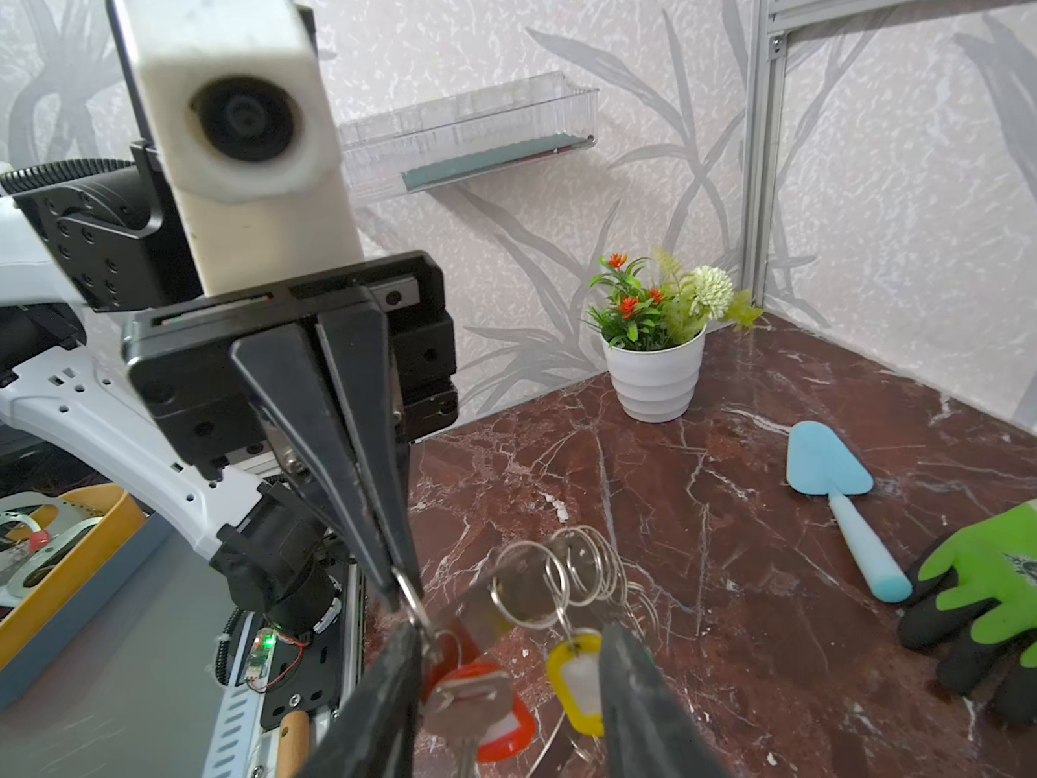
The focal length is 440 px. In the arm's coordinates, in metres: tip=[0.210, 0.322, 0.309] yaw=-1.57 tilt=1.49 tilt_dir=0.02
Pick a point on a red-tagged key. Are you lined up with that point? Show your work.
Red-tagged key: at (490, 701)
Going straight down, the gripper lands at: (530, 728)
Gap right in the image ≈ -0.008 m
Gap up in the image ≈ 0.003 m
Image right, in the arm's axes = (cos(yaw), sin(yaw)) = (cos(-1.57), sin(-1.57)) = (0.001, -1.000)
Image up, in the arm's axes = (-sin(yaw), cos(yaw)) = (1.000, 0.001)
Move = gap right × image right + gap up × image up = -0.008 × (0.001, -1.000) + 0.003 × (1.000, 0.001) = (0.003, 0.008) m
Target = tip + move = (0.210, 0.322) + (0.003, 0.008) = (0.213, 0.330) m
Distance to move = √(0.003² + 0.008²) = 0.009 m
Lined up (within 0.02 m)? 0.009 < 0.02, so yes
